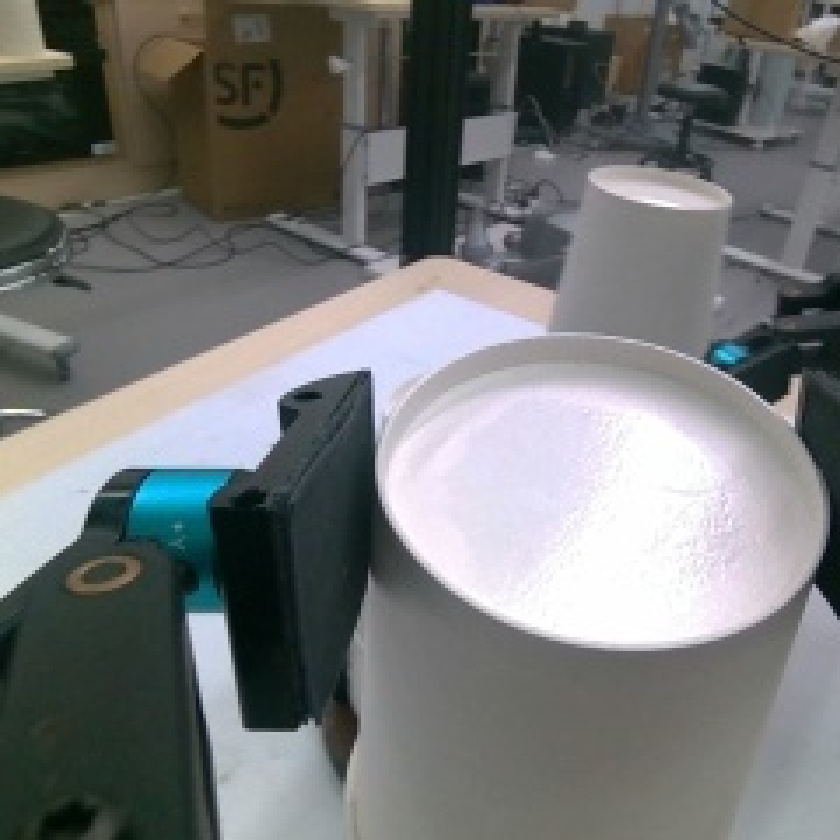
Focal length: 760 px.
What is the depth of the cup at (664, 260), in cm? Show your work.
Real span ≈ 5.6 cm
Edges: (572, 244), (720, 270)
Span in pixels = √((720 − 572)² + (270 − 244)²) = 150 px
Distance = focal length × real span / span in pixels = 760 × 5.6 / 150 = 28.4 cm
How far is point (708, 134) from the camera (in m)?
4.262
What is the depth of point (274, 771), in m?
0.284
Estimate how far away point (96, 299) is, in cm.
193.6
